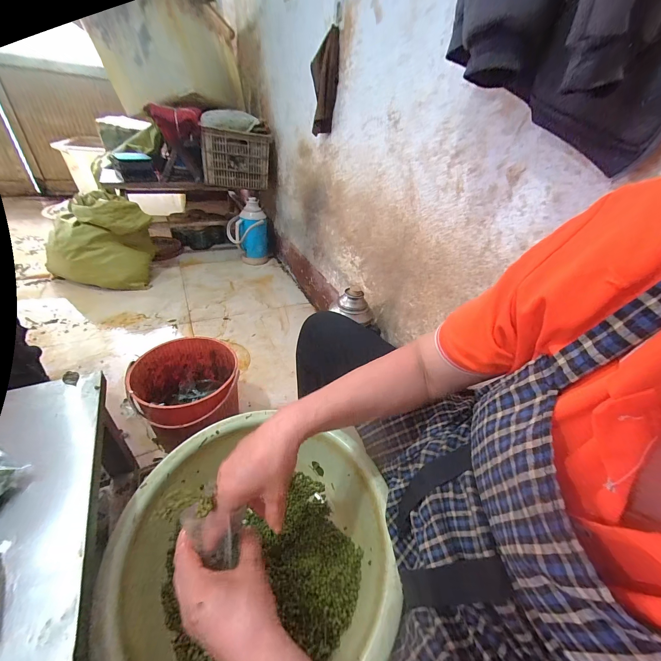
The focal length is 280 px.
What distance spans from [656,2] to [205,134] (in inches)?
65.13

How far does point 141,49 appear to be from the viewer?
159.7cm

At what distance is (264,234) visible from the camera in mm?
1866

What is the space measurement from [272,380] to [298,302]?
588 millimetres

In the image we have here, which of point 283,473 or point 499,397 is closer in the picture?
point 499,397

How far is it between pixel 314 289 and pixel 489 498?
1390mm

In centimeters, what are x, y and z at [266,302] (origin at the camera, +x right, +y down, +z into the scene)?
(-36.4, -15.9, 161.8)

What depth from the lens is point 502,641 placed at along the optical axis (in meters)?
0.264

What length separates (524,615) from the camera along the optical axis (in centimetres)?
25.4

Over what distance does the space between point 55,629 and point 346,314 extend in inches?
32.20

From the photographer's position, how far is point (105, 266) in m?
1.388

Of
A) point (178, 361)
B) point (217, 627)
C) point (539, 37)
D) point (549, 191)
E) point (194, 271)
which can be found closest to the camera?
point (217, 627)

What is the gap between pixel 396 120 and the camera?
797 millimetres

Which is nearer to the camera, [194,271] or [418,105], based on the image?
[418,105]

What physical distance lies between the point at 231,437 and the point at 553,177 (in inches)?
28.84

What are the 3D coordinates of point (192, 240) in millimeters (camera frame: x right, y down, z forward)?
(-1025, -667, 2113)

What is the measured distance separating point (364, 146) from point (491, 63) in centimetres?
58.2

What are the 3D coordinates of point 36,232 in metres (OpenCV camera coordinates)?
(-2.072, -0.690, 2.000)

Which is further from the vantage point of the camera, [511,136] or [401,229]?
[401,229]

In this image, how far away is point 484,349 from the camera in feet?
0.905

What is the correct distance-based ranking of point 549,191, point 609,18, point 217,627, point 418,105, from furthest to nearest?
point 418,105, point 549,191, point 609,18, point 217,627

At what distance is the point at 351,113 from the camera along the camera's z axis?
0.967 meters

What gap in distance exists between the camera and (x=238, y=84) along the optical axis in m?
1.802
